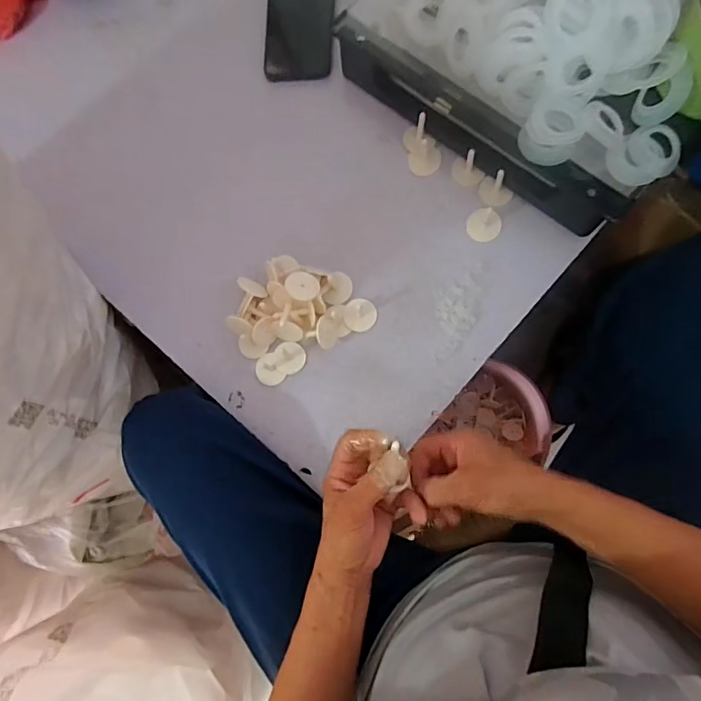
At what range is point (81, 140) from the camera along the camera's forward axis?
1.841ft

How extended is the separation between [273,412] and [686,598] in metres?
0.382

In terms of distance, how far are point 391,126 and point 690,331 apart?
1.196ft

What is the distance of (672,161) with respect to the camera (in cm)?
44.1

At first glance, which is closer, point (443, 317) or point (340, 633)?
point (340, 633)

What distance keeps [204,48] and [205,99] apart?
0.064 metres

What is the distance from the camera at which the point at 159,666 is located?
56.0 centimetres

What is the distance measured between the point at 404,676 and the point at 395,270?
1.230 feet

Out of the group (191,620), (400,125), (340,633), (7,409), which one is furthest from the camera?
(191,620)

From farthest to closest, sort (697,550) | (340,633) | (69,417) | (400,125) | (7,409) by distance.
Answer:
(400,125)
(69,417)
(7,409)
(340,633)
(697,550)

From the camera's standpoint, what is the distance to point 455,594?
1.237 feet

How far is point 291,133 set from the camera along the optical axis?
55.9cm

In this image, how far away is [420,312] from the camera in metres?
0.496

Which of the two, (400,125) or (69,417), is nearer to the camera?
(69,417)

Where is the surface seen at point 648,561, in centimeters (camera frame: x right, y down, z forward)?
(20.8, 14.7, 31.8)

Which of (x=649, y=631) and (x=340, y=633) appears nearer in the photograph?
(x=649, y=631)

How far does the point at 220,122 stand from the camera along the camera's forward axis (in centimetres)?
56.4

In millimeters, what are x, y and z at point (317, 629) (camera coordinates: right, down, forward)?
(-26, 224, 362)

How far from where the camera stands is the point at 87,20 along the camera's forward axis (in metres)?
0.619

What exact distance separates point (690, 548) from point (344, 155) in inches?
19.18

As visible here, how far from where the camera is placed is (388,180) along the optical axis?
0.532 meters

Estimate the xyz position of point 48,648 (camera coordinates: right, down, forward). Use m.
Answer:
(-0.393, 0.389, 0.587)

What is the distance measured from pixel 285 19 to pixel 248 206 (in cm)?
21.5
